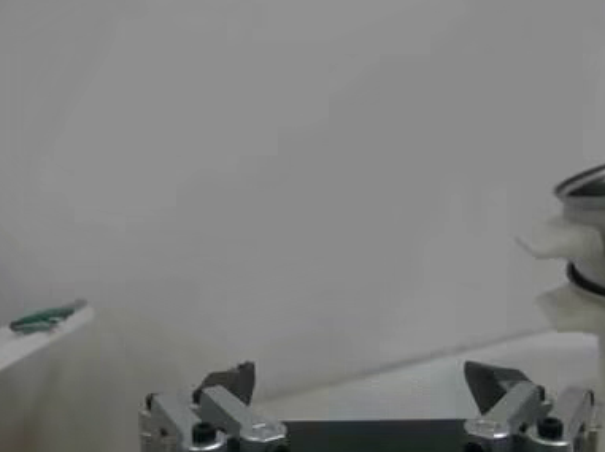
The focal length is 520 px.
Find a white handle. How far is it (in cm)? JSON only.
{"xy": [559, 238], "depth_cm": 38.0}
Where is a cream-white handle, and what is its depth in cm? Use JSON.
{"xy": [574, 314], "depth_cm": 39.9}
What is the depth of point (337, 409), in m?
0.647
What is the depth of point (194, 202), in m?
0.716
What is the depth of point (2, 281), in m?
0.752
